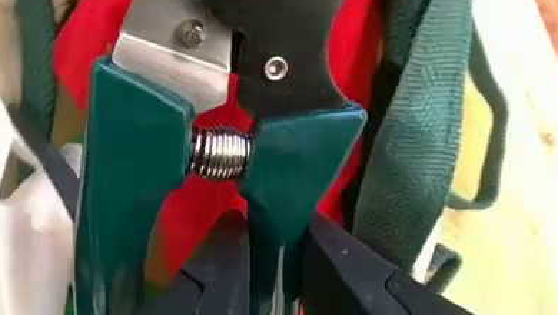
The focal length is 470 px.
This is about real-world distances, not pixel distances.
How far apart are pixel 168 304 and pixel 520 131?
0.695ft

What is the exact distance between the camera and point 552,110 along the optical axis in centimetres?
22.6

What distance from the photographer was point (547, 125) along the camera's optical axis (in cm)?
22.6

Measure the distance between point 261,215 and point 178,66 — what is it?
3.4cm

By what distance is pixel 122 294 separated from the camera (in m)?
0.098

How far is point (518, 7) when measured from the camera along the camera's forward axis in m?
0.231

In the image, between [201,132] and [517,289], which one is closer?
[201,132]

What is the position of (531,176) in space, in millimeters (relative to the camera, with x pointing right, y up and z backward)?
(117, -9, -227)

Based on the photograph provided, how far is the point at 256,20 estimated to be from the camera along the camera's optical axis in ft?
0.287

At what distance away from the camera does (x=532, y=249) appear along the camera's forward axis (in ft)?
0.740

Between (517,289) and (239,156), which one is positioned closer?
(239,156)

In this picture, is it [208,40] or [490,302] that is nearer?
[208,40]

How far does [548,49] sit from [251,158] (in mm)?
196

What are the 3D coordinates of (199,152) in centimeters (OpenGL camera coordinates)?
(-1.6, 0.1, -9.2)

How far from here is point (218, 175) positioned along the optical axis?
0.094m

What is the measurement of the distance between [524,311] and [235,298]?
0.670 ft

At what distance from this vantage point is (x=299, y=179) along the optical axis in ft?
0.303

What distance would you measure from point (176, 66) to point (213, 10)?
0.50 inches

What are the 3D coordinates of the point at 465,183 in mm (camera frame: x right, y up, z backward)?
(88, -12, -229)

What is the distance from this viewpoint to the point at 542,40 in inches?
8.99
